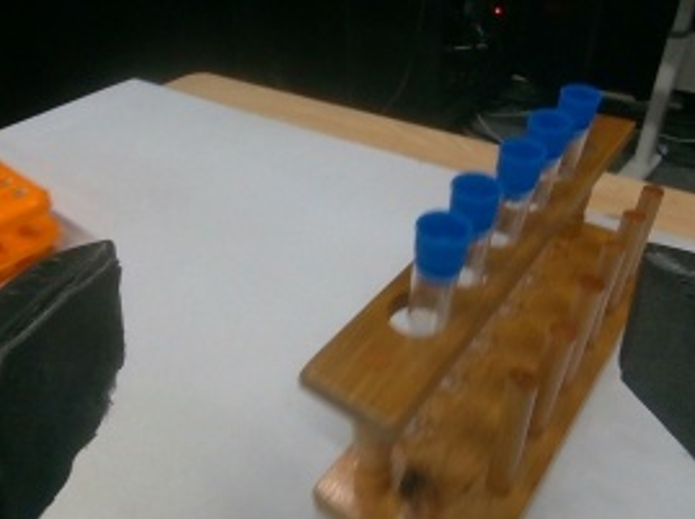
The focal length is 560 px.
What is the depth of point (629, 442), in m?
0.24
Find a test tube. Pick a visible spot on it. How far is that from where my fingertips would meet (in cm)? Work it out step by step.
Where the fingertips would meet: pixel (358, 269), depth ≈ 11.2 cm
Test tube: pixel (443, 231), depth ≈ 17.1 cm
Forward = object depth - fingertip depth = 17.1 - 11.2 = 5.9 cm
Right of the fingertips ≈ 3.0 cm
Down from the fingertips ≈ -0.8 cm
Distance = √(forward² + right² + down²) = √(5.9² + 3.0² + (-0.8)²) = 6.7 cm
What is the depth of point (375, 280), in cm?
34.0
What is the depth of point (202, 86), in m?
0.70
